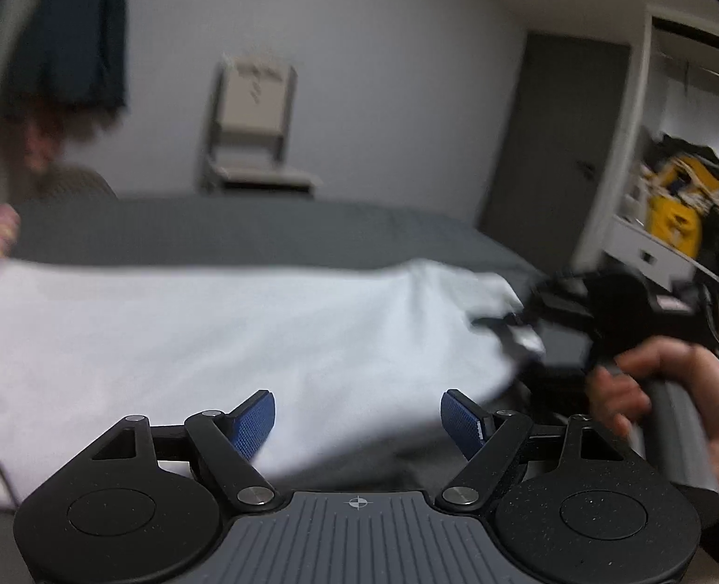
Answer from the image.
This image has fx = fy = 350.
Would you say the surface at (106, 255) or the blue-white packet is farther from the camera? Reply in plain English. I can't see the blue-white packet here.
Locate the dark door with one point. (550, 151)
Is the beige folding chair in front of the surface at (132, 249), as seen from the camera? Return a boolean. false
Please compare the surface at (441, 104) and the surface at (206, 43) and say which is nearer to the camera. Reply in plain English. the surface at (206, 43)
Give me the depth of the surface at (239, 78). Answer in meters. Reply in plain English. Depth: 1.31 metres.
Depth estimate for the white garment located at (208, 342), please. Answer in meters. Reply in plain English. About 0.22 metres.
